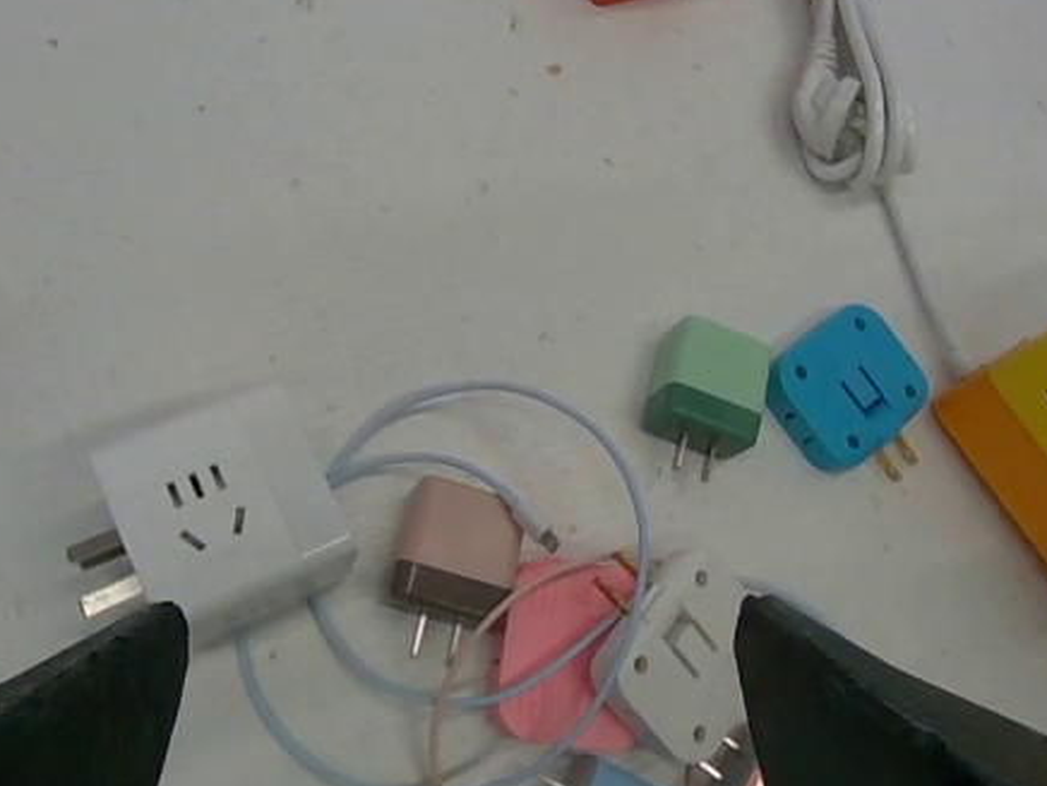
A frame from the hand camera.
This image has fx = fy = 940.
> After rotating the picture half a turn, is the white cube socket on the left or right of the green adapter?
Right
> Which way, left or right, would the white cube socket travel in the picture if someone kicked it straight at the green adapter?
Right
